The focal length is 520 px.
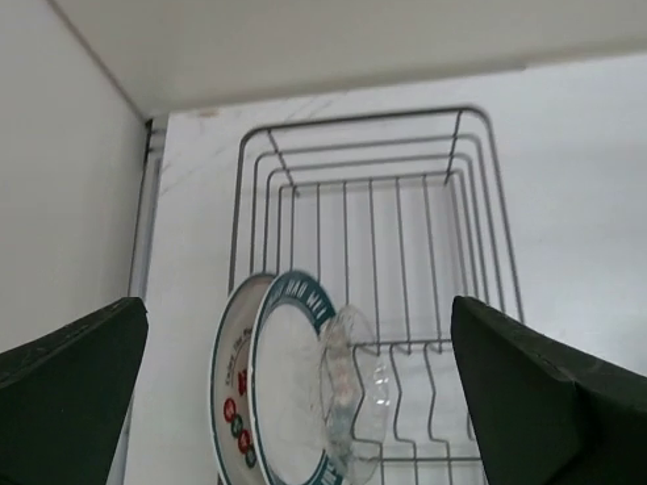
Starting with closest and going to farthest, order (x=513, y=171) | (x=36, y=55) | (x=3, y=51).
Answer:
(x=3, y=51)
(x=36, y=55)
(x=513, y=171)

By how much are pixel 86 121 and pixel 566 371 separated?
2.052 ft

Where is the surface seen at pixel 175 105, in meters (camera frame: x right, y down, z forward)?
(-0.203, -0.188, 0.705)

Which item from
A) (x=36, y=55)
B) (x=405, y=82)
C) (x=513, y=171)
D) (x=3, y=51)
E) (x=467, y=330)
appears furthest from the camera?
(x=405, y=82)

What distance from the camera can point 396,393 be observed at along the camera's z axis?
513 millimetres

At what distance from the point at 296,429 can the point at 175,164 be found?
0.403 meters

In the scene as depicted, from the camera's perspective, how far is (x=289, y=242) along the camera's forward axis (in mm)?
598

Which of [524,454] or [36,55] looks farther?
[36,55]

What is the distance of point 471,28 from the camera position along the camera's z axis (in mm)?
592

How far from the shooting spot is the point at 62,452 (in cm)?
10.1

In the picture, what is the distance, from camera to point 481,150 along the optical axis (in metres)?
0.603

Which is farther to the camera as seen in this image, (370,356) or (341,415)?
(370,356)

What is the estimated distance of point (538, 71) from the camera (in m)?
0.641

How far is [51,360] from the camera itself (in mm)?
97

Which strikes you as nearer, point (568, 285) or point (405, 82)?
point (568, 285)

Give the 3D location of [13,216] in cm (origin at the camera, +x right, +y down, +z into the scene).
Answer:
(-28.6, -2.4, 46.7)

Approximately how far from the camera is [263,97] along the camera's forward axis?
0.693 meters

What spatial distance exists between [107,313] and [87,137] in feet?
1.778

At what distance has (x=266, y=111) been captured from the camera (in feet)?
2.240

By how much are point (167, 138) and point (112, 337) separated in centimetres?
60.9

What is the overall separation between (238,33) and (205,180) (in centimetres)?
18.1

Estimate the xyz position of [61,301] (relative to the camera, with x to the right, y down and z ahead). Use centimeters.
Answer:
(-27.0, 6.1, 52.1)
